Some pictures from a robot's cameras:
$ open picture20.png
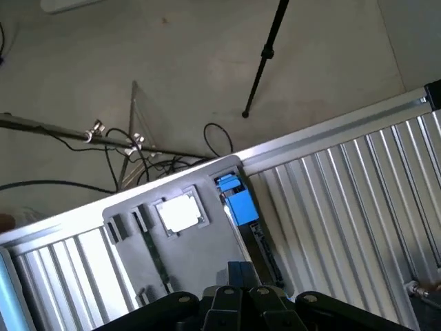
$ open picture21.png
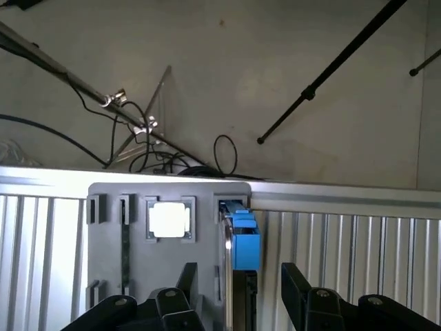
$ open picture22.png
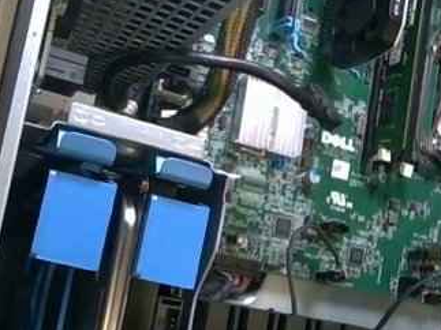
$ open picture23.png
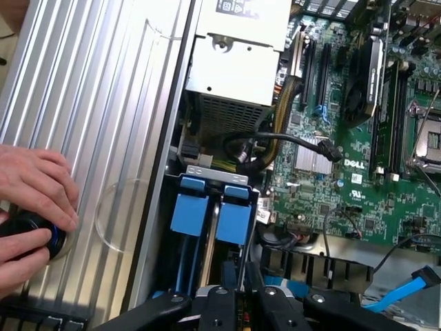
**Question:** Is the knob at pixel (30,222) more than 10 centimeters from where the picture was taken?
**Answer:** Yep.

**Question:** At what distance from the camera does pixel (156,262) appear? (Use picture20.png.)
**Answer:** 35.9 centimeters.

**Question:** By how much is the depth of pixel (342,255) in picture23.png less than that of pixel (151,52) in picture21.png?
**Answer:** 87.8 centimeters.

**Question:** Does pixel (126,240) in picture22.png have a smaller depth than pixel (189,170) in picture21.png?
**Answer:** Yep.

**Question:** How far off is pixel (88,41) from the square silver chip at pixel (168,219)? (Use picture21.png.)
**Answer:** 120.8 centimeters.

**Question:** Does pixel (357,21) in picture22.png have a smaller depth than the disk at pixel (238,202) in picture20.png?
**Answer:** Nope.

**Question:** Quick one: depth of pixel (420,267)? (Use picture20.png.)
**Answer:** 38.4 centimeters.

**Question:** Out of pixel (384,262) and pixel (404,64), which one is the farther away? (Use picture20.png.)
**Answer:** Pixel (404,64).

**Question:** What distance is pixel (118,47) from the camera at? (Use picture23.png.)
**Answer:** 38.0 centimeters.

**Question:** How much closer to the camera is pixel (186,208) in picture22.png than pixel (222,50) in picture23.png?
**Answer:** 3.1 centimeters.

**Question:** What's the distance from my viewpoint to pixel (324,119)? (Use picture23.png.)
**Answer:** 33.5 centimeters.

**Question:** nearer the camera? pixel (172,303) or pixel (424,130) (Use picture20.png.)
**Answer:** Pixel (172,303).

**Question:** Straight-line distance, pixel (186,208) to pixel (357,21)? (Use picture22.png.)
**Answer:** 21.1 centimeters.

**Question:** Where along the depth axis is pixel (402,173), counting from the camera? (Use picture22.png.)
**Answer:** 37.2 centimeters.

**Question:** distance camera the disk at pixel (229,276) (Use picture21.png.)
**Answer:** 20.3 centimeters.

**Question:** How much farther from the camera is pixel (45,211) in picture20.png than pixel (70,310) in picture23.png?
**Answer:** 89.2 centimeters.

